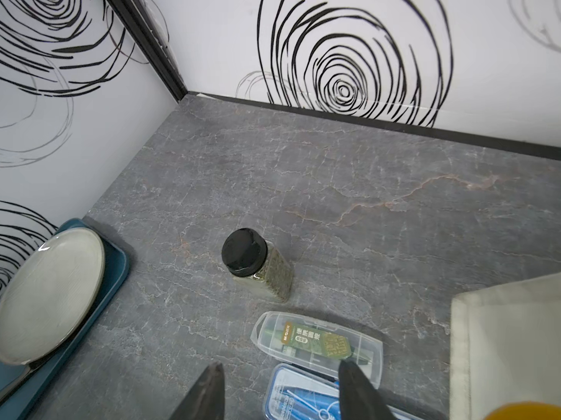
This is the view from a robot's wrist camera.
Q: So, is the spice jar currently right of my fingers? Yes or no?
A: No.
Q: As seen in the frame, on which horizontal side of the blue-rimmed case seen at (302, 402) are the fingertips?
A: left
Q: In image coordinates, must the blue-rimmed case seen at (302, 402) move up or down to reach the spice jar?
A: up
Q: Say the robot moves its gripper 0.22 meters forward in the direction it's pointing. Would the fingertips end up past where they'd be level with the spice jar? Yes or no?
A: Yes.
